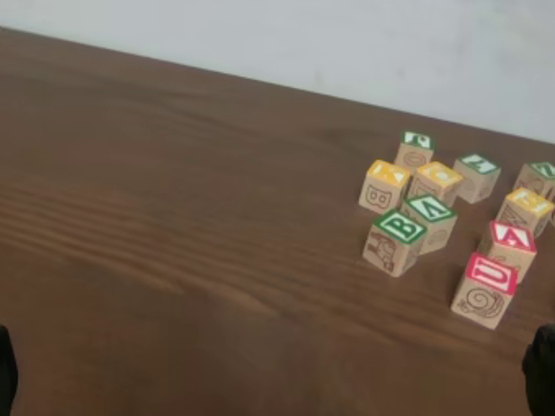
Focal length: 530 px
The estimated depth of the block at column 510, row 245 from the camera is 366 mm.
In the left-right direction, the block at column 510, row 245 is displaced from the claw by 169 mm to the right.
